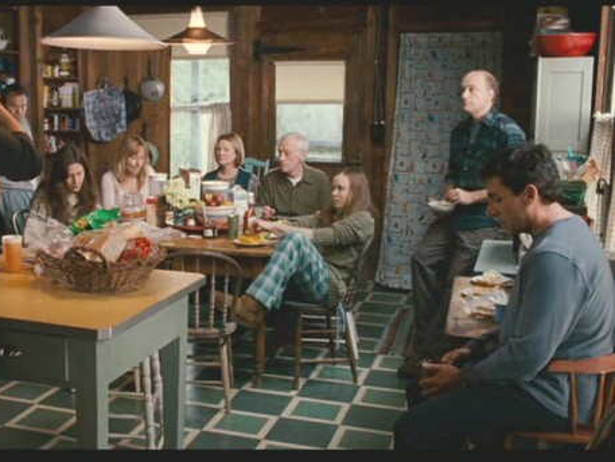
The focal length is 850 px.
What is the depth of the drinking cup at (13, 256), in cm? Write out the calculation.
Edges: (11, 234), (13, 273)
Physical size ≈ 13.7 cm
Size in the image = √((13 − 11)² + (273 − 234)²) = 39 px
Distance = focal length × physical size ÷ size in the image = 850 × 13.7 ÷ 39 = 298.6 cm
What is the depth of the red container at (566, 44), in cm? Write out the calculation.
Edges: (536, 44), (595, 43)
Physical size ≈ 33.0 cm
Size in the image = √((595 − 536)² + (44 − 43)²) = 59 px
Distance = focal length × physical size ÷ size in the image = 850 × 33.0 ÷ 59 = 475.4 cm
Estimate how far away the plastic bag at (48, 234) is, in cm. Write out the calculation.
Edges: (24, 230), (73, 242)
Physical size ≈ 19.6 cm
Size in the image = √((73 − 24)² + (242 − 230)²) = 50 px
Distance = focal length × physical size ÷ size in the image = 850 × 19.6 ÷ 50 = 333.2 cm
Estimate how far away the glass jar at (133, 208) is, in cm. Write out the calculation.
Edges: (133, 192), (133, 221)
Physical size ≈ 16.5 cm
Size in the image = 221 − 192 = 29 px
Distance = focal length × physical size ÷ size in the image = 850 × 16.5 ÷ 29 = 483.6 cm
